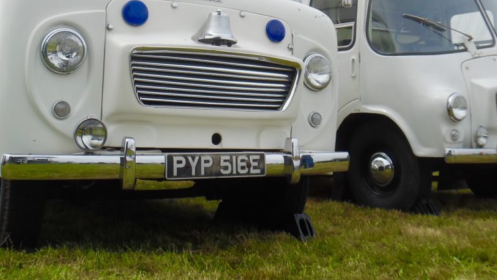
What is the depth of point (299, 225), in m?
4.793
